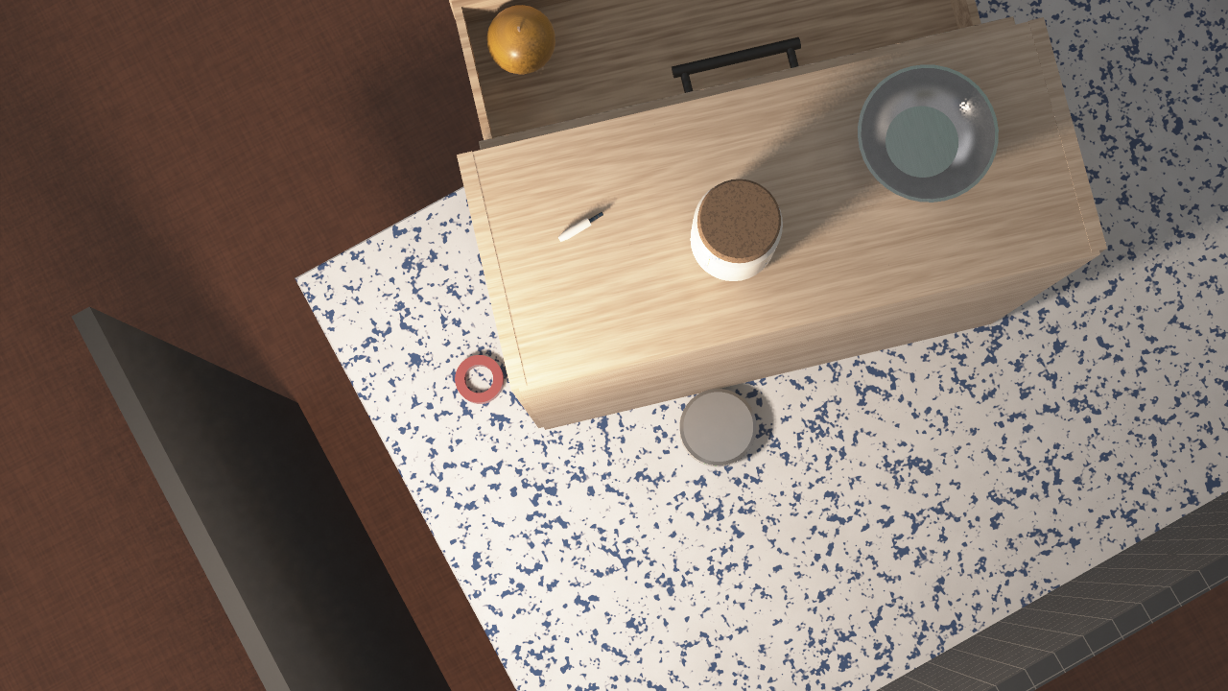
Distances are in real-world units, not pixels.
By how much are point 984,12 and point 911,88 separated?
1.804 ft

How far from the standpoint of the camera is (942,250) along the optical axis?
153.9 cm

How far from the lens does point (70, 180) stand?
9.411 ft

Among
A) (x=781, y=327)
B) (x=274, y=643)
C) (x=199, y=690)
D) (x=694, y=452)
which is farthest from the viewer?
(x=199, y=690)

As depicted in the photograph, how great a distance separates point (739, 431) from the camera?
1951mm

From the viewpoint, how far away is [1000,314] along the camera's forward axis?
1.899 meters

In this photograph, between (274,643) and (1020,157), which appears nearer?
(1020,157)

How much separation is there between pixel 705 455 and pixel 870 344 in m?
0.220

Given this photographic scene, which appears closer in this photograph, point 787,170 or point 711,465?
point 787,170

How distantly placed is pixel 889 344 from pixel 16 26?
5.509 feet

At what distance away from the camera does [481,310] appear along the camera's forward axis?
6.577ft

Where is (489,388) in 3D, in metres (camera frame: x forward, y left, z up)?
(1.975, 0.138, -0.047)

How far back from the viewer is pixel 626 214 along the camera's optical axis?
154.6cm

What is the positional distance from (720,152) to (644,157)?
66 millimetres

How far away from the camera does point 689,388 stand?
189.3 cm

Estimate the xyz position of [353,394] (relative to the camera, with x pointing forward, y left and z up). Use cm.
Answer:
(282.3, 41.4, -7.9)

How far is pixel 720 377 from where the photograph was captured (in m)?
1.854
